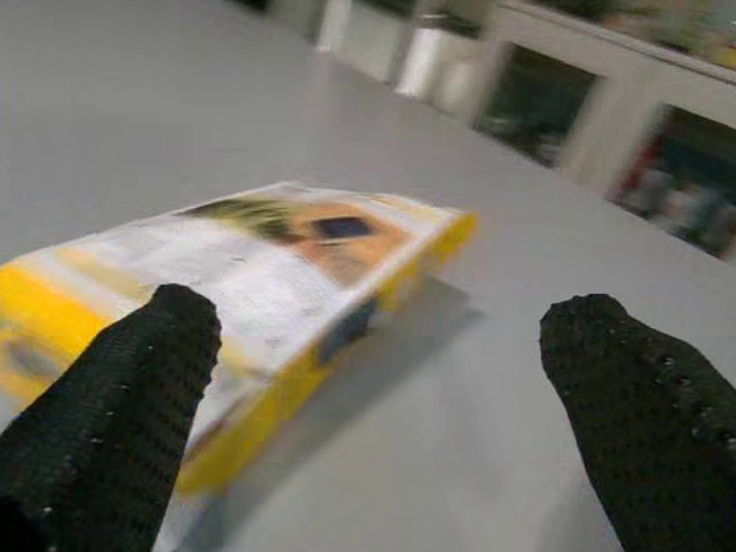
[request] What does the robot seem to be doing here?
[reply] It seems to be moving its open gripper near a box, perhaps to pick it up or just after releasing it.
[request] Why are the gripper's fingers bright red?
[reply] They aren't red; they're black.
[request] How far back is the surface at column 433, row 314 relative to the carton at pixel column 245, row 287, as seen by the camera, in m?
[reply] About 0.108 meters
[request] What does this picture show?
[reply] A blurry, tilted view of a yellow and white box lying on a smooth grey surface, with two black textured gripper fingers in front and a pale structure with dark openings behind.
